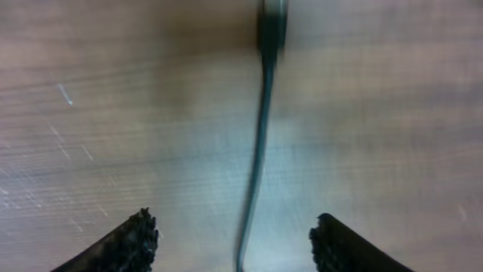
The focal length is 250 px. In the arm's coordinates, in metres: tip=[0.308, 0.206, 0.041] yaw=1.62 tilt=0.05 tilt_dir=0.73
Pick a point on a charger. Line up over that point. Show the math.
Charger: at (259, 129)
Spot straight below the gripper: (236, 159)
Offset right in the image ≈ 0.012 m
Offset up in the image ≈ 0.017 m
Image right, in the arm's axes = (cos(yaw), sin(yaw)) = (cos(1.62), sin(1.62)) = (-0.049, 0.999)
Image up, in the arm's axes = (-sin(yaw), cos(yaw)) = (-0.999, -0.049)
Move = offset right * image right + offset up * image up = 0.012 * (-0.049, 0.999) + 0.017 * (-0.999, -0.049) = (-0.018, 0.011) m
New position = tip + move = (0.308, 0.206) + (-0.018, 0.011) = (0.290, 0.217) m
Length of the move = sqrt((-0.018)^2 + 0.011^2) = 0.021 m
Lined up before moving (within 0.02 m)? 0.021 >= 0.02, so no
